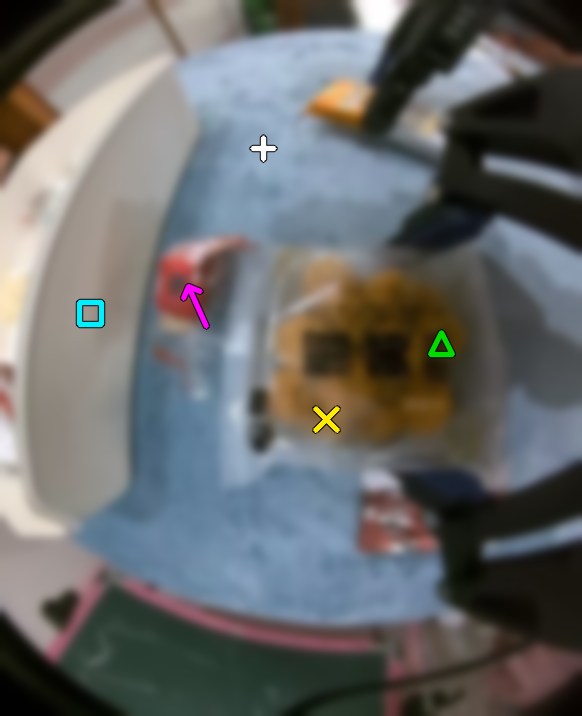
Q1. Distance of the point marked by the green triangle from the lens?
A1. about 8.5 cm

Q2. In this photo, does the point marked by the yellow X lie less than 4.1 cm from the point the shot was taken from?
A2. no

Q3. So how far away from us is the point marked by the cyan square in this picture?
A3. about 9.6 cm

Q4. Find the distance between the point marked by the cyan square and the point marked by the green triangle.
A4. about 14.5 cm

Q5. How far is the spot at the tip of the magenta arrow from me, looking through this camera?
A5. about 9.9 cm

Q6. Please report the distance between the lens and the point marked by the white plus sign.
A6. about 14.9 cm

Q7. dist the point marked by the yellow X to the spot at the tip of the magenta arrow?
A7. about 7.3 cm

